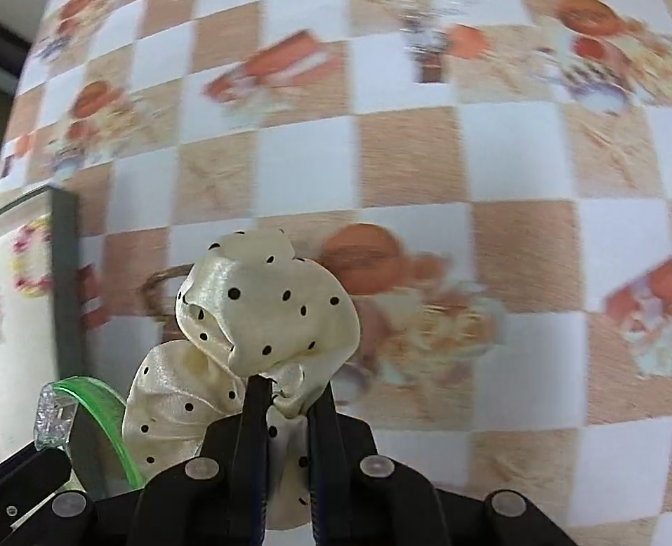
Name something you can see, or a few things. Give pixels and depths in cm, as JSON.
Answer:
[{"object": "cream polka-dot scrunchie", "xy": [261, 317], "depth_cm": 11.4}]

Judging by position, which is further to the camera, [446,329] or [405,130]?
[405,130]

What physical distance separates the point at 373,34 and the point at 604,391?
0.271 metres

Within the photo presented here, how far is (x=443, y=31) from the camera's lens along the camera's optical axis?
259 mm

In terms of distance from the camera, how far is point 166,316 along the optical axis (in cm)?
27.9

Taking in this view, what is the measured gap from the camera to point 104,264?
0.989 ft

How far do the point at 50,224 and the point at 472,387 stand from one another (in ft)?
1.037

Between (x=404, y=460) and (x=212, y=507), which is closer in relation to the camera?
(x=212, y=507)

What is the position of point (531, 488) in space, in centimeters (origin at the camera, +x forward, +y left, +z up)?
(20.6, -11.4, -12.0)

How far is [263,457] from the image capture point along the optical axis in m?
0.084

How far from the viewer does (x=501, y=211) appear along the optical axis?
0.771 ft

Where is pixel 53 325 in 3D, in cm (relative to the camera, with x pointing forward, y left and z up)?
(26.5, 20.3, -3.8)

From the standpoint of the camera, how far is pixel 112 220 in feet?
1.003

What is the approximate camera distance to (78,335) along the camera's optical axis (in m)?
0.290

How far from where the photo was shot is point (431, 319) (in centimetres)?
23.7

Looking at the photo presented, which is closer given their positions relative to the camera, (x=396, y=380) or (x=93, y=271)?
(x=396, y=380)

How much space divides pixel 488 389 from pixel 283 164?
18.5 centimetres

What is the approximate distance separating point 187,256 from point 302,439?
208 millimetres
